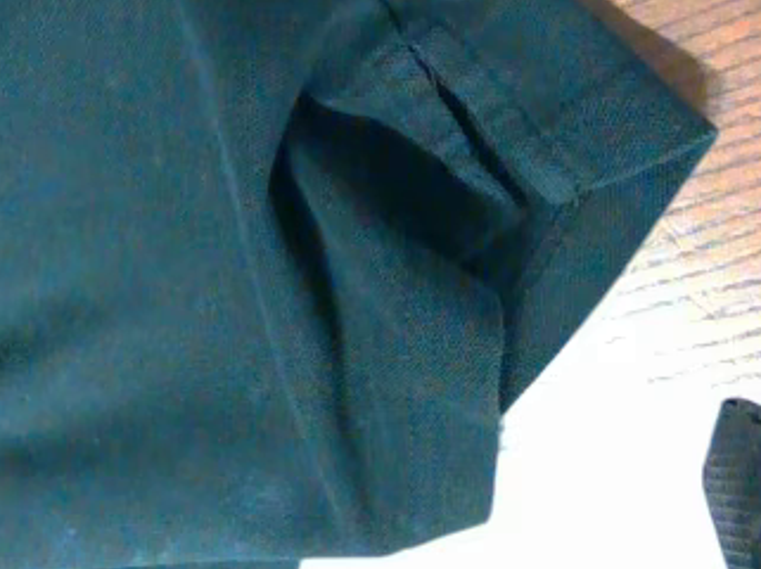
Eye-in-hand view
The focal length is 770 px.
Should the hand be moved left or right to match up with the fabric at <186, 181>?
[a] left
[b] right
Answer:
[a]
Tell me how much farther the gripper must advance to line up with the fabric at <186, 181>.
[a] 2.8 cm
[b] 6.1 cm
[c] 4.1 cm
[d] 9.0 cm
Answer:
[d]
